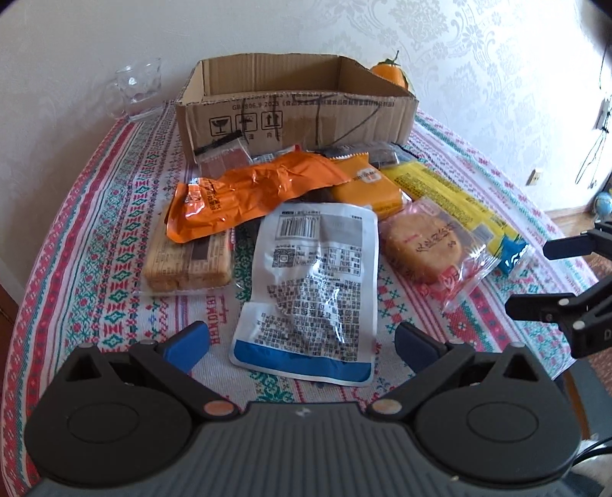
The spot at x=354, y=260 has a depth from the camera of 16.6cm.
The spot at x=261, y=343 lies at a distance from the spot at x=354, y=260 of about 7.2cm.
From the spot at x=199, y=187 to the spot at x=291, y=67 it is 36.0cm.
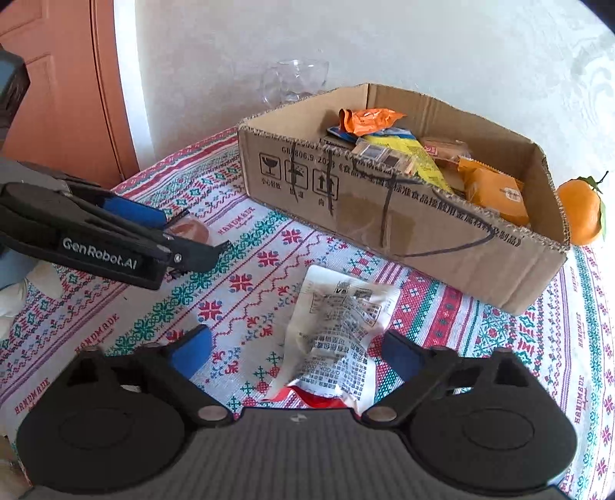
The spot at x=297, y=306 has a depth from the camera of 15.8cm.
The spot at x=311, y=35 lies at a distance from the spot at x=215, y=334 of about 46.2cm.
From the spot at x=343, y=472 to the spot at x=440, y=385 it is 4.0cm.
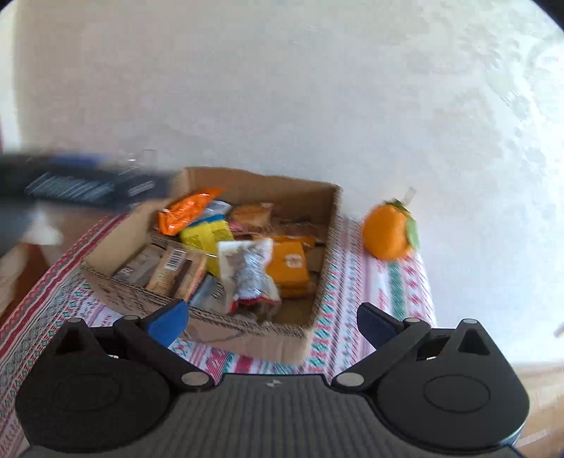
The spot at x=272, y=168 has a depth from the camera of 42.3cm.
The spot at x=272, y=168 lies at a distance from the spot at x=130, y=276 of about 27.0cm.
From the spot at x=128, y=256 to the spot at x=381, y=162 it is 38.6cm.
